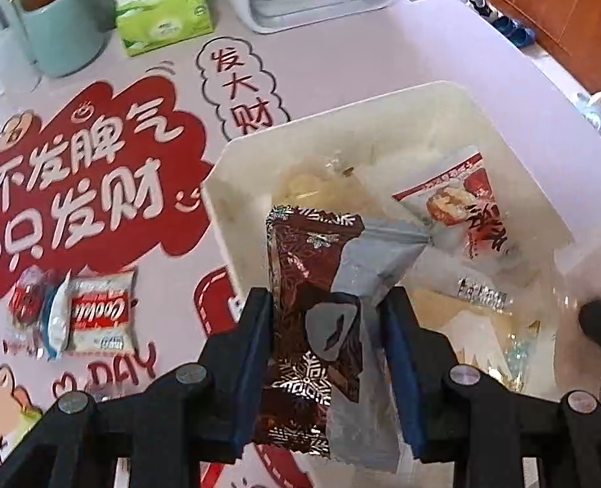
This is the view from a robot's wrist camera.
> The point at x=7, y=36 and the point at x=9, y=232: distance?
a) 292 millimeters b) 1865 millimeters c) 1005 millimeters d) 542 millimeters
a)
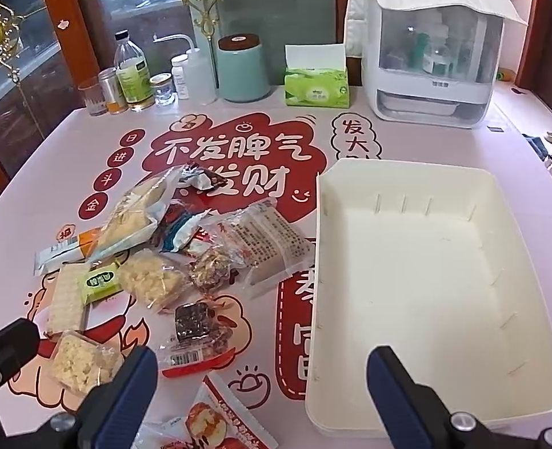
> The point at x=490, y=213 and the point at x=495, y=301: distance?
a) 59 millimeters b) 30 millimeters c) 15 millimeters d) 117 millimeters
d)
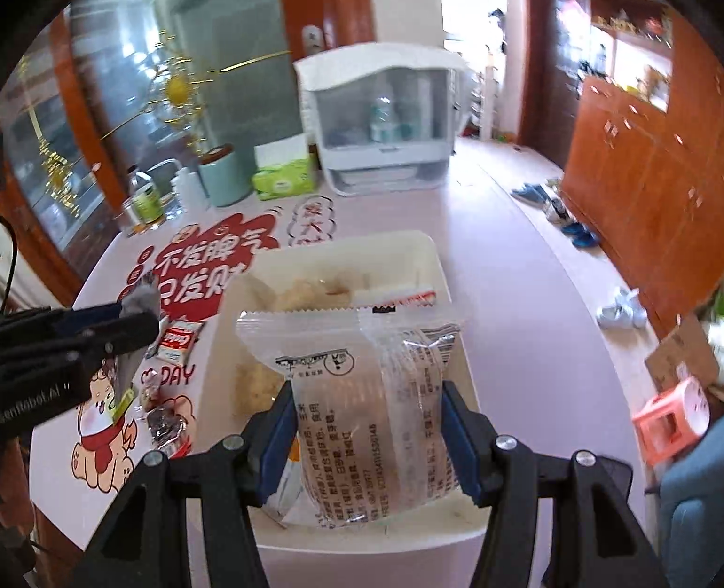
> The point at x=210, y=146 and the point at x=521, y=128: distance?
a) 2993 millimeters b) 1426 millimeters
a)
